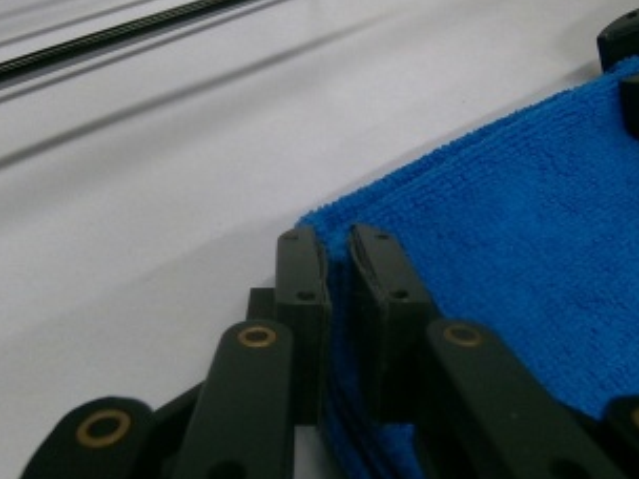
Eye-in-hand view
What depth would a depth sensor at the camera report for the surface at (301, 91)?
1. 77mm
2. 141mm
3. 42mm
2
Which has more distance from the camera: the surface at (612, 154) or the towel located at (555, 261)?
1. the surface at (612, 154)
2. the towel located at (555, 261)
1
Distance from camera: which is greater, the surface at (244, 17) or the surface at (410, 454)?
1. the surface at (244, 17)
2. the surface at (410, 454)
1
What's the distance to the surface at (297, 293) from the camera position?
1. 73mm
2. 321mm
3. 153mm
1
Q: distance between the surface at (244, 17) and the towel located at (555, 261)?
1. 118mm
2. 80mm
1
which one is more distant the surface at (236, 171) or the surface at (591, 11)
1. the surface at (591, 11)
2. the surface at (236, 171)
1
